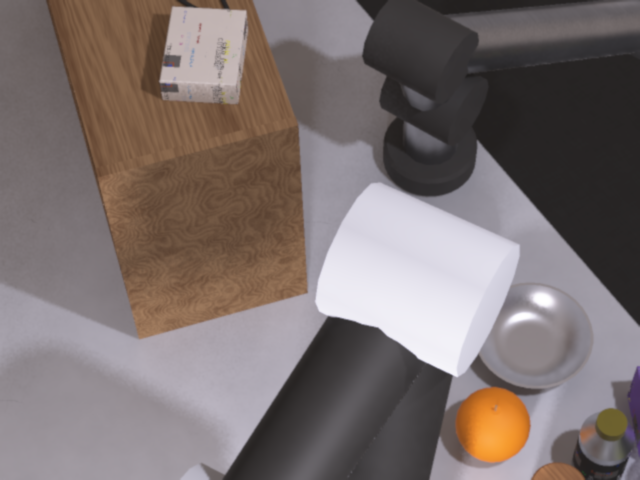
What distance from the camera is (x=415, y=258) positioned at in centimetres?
113.6

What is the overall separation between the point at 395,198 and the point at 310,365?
142 millimetres

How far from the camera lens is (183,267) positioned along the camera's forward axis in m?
1.649

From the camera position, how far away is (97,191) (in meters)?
1.848

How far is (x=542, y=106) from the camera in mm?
2807

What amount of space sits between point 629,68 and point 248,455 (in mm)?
1783

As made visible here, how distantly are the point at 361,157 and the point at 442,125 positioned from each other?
17.5 cm

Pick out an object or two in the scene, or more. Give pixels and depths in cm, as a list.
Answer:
- bottle (604,446): 157.6 cm

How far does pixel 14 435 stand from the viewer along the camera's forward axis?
1.694 m

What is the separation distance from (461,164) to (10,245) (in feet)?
1.702

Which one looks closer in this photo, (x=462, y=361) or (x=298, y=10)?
(x=462, y=361)

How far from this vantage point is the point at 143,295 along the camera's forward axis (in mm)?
1672

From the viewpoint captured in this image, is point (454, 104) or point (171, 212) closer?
point (171, 212)

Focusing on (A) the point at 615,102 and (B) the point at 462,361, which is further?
(A) the point at 615,102

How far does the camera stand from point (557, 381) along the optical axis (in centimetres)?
168.8

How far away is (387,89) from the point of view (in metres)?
1.731

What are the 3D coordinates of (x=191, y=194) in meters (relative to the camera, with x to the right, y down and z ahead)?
(-0.123, -0.044, 1.539)

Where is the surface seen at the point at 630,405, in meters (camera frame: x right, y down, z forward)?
(0.327, 0.174, 1.689)
